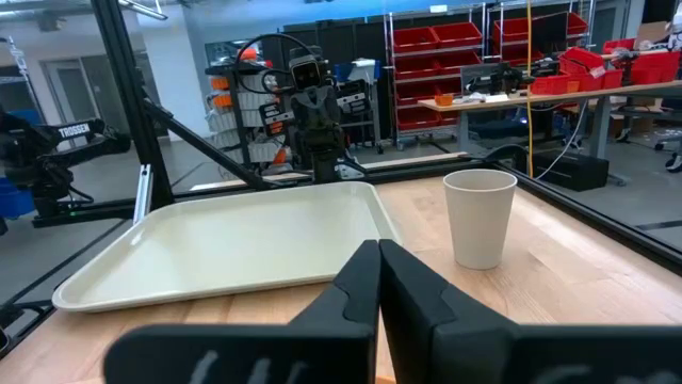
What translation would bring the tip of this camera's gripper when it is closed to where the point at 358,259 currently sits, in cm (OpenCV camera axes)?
(-0.7, -0.1, -2.1)

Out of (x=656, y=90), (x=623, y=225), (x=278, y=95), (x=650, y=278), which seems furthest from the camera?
(x=656, y=90)

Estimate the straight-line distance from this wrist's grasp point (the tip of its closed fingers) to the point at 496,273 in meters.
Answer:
0.332

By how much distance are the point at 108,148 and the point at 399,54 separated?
10.612 feet

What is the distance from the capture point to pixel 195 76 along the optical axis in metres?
4.117

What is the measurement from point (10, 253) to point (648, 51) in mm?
4820

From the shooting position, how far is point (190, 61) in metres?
4.073

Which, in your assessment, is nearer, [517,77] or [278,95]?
[278,95]

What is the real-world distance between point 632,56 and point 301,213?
2.523 m

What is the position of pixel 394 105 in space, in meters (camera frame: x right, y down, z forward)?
(0.529, -0.927, 3.645)

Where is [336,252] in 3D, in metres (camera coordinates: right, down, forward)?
(-0.012, 0.082, 0.478)

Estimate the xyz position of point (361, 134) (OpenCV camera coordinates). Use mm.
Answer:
(194, -660, 3945)

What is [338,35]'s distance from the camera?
3576mm

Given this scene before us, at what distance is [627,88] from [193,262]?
8.342 feet

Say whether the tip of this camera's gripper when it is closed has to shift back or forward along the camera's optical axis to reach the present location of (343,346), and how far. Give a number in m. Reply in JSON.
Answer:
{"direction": "back", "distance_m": 0.074}

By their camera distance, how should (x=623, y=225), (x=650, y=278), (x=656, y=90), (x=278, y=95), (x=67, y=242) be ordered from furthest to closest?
1. (x=67, y=242)
2. (x=656, y=90)
3. (x=278, y=95)
4. (x=623, y=225)
5. (x=650, y=278)

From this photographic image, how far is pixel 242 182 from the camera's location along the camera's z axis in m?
0.753

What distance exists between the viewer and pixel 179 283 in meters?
0.443

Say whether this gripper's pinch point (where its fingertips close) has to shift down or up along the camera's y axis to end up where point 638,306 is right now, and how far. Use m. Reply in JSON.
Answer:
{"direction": "down", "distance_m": 0.088}

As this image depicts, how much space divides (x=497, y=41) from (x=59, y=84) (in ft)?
15.490

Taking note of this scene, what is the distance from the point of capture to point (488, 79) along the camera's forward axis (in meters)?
2.290

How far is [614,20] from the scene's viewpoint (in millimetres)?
3492

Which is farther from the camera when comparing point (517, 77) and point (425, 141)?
point (425, 141)

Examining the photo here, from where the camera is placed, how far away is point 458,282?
15.16 inches

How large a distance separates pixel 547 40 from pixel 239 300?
3841 mm

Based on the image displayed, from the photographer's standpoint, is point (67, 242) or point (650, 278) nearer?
point (650, 278)

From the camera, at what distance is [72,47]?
3.701 m
